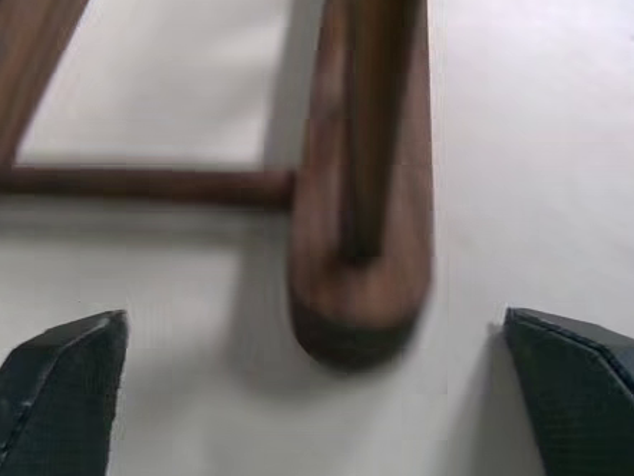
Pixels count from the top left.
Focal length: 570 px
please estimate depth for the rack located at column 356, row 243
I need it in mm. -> The depth is 90 millimetres.
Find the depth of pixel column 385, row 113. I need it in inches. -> Looks like 2.6 inches.
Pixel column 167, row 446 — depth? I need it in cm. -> 9.1 centimetres, roughly.
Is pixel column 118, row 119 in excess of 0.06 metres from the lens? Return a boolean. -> true
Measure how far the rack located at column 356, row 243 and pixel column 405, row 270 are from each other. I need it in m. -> Estimated: 0.010 metres.
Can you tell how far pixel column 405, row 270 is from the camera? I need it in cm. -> It's roughly 9.3 centimetres from the lens.
